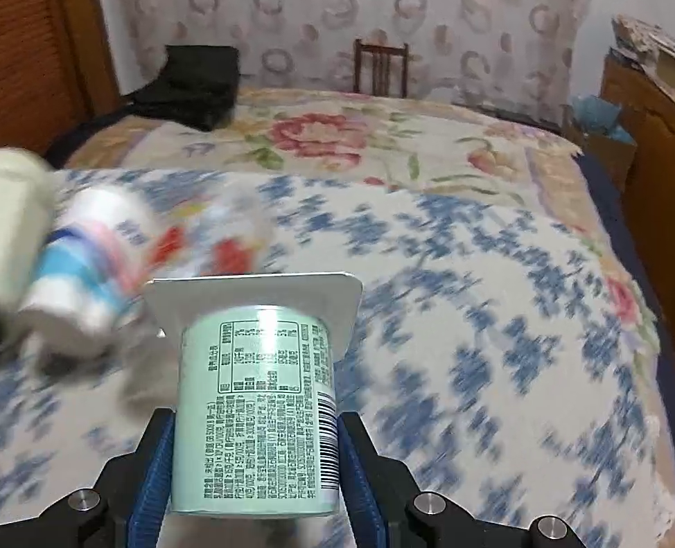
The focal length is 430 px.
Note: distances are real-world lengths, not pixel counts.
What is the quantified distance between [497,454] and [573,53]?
2034 millimetres

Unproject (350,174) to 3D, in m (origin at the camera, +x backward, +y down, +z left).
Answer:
(-0.915, -0.216, -0.032)

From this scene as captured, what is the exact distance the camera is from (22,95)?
0.85 metres

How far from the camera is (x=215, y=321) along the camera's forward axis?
0.356 ft

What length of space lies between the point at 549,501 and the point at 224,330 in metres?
0.17

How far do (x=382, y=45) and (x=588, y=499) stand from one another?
1955mm

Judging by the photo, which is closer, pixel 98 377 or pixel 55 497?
pixel 55 497

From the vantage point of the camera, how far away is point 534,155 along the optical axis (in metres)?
1.03

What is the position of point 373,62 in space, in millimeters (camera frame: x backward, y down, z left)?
(-1801, -970, -200)

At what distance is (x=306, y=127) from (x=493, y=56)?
1149 mm

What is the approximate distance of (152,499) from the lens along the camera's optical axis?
7.4cm

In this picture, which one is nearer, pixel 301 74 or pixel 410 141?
pixel 410 141

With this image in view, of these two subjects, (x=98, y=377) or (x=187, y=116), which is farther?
(x=187, y=116)

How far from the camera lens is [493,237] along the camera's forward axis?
30.1cm

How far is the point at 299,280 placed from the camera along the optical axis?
11.2 cm

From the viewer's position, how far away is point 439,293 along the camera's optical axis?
256 millimetres

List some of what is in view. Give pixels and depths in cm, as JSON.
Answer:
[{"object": "bed", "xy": [369, 136], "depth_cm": 106.8}, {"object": "pale green yogurt cup", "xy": [256, 399], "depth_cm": 9.8}, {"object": "black bag", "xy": [195, 78], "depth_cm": 108.3}]

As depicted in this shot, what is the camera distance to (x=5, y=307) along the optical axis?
0.593 ft
